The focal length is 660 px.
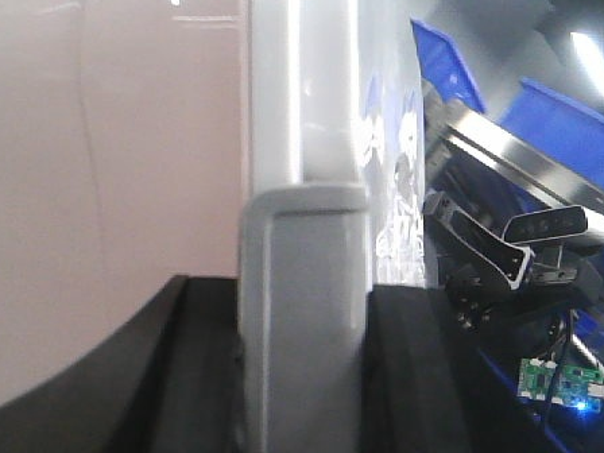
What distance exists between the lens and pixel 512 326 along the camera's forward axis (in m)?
0.444

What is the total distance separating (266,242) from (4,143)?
4.60 inches

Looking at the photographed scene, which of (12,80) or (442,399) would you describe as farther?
(12,80)

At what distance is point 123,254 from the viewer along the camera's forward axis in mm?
173

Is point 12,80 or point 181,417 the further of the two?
point 12,80

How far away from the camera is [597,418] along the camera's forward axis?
1.404 feet

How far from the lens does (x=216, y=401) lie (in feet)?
0.280

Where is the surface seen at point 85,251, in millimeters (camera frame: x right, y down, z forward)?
(-57, 7, 177)

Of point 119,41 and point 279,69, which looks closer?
point 279,69

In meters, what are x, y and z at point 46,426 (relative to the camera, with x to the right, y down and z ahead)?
(-0.026, 0.020, 0.069)

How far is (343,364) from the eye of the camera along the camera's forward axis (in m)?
0.096

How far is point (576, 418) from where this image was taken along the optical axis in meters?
0.426

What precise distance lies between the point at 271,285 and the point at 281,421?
18 mm

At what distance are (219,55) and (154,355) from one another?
9.1 cm

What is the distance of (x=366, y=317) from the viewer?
0.098 meters

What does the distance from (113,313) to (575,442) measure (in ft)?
1.135

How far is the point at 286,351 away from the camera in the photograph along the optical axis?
0.095 m
